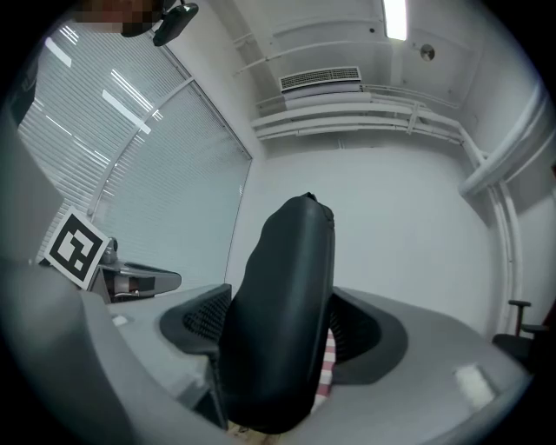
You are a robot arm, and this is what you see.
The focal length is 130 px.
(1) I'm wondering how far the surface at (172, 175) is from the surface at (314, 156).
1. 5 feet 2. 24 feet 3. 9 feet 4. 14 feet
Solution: 1
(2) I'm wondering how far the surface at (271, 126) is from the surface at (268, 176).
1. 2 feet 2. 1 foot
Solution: 1
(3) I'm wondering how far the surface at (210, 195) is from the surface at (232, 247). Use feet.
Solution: 2 feet.
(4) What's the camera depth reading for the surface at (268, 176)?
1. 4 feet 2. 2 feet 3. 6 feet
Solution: 3
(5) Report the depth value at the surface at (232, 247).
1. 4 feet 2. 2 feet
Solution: 1
